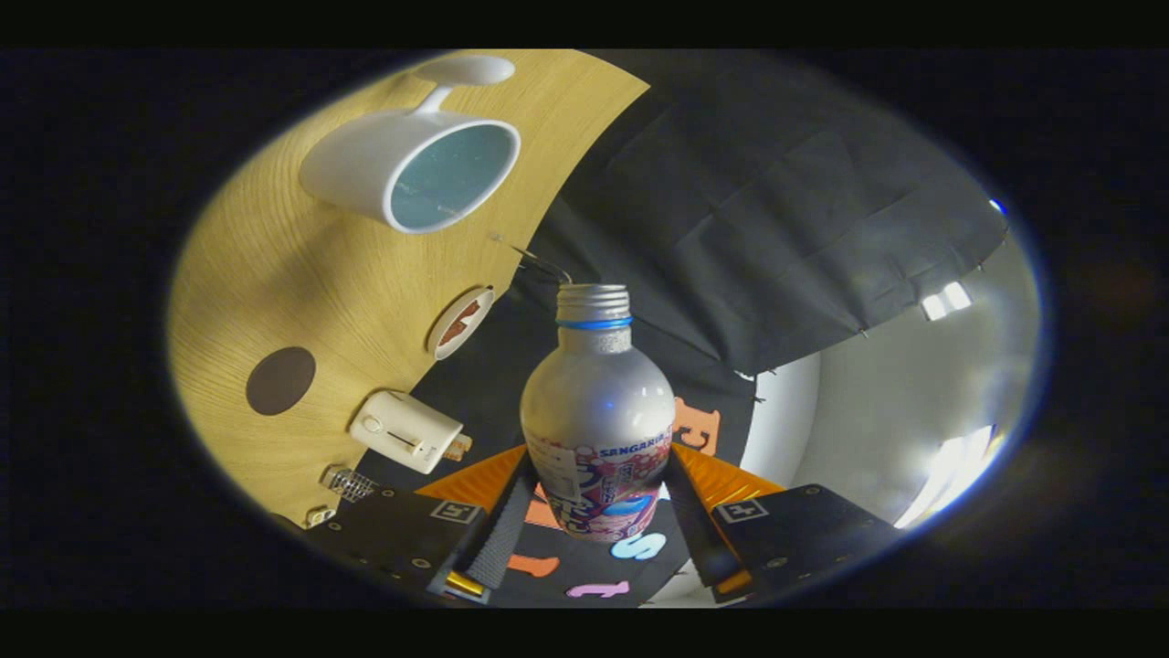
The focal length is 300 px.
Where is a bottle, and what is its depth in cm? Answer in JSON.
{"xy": [598, 394], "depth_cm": 10.0}
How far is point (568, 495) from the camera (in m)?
0.112
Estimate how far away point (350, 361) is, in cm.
24.6
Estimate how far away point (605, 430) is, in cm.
9.7
